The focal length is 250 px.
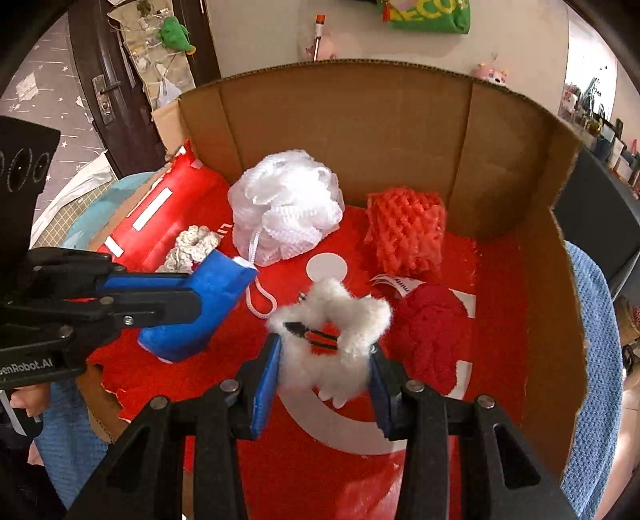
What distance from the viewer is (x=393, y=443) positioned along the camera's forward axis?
4.48 inches

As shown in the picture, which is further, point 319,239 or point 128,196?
point 128,196

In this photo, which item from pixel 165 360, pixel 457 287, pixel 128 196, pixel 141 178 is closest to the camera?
pixel 165 360

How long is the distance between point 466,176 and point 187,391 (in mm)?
258

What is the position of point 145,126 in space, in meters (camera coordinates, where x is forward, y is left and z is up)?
(0.779, 0.839, 0.725)

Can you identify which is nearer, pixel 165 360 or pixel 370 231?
pixel 165 360

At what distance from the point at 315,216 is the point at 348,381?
0.11 meters

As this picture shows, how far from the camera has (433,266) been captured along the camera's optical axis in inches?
5.72

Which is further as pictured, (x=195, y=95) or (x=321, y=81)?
(x=195, y=95)

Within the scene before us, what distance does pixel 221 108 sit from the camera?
181mm

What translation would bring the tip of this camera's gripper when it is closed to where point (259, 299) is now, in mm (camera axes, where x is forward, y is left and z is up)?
(47, 46, 20)

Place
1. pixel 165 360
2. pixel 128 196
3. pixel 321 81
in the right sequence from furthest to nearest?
pixel 128 196 > pixel 321 81 > pixel 165 360

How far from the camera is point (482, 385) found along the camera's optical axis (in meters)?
0.12

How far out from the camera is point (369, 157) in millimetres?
179

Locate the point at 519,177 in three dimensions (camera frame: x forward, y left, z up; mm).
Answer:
(128, -150, 76)

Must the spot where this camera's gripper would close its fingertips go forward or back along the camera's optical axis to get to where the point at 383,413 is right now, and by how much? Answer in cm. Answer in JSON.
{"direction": "back", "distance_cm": 5.5}

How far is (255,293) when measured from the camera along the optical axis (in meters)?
0.18

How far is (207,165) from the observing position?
0.825 feet

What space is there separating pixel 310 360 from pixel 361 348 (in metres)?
0.03

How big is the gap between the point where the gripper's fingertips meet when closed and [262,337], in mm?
51

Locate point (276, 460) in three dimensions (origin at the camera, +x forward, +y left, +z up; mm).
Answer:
(113, 26, -107)

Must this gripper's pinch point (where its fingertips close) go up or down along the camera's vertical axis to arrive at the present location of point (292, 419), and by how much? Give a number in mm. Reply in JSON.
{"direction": "down", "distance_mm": 48}

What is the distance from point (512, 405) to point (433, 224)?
125 millimetres

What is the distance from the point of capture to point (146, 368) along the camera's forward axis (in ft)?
0.48

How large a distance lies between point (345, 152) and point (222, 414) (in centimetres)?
19.6

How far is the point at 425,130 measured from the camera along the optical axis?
0.14 meters

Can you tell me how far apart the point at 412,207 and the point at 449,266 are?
64 millimetres
